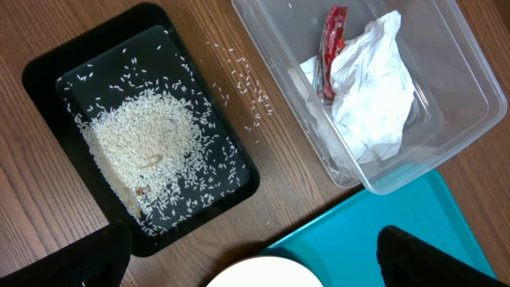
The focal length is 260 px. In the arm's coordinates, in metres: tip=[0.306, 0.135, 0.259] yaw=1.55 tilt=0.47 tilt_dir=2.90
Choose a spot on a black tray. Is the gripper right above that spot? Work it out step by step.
Black tray: at (62, 63)
Going straight down, the gripper lands at: (234, 169)
Error right in the picture ~ -0.220 m
Error up in the picture ~ 0.135 m
Picture right, in the arm's axes = (cos(yaw), sin(yaw)) = (cos(1.55), sin(1.55)) = (0.021, 1.000)
Picture up, in the arm's axes = (-sin(yaw), cos(yaw)) = (-1.000, 0.021)
Move = error right * picture right + error up * picture up = -0.220 * (0.021, 1.000) + 0.135 * (-1.000, 0.021) = (-0.140, -0.217) m
Goal = tip + move = (0.306, 0.135) + (-0.140, -0.217) = (0.166, -0.082) m
Distance to move = sqrt((-0.140)**2 + (-0.217)**2) = 0.258 m
Lined up (within 0.02 m)? 0.258 >= 0.02, so no
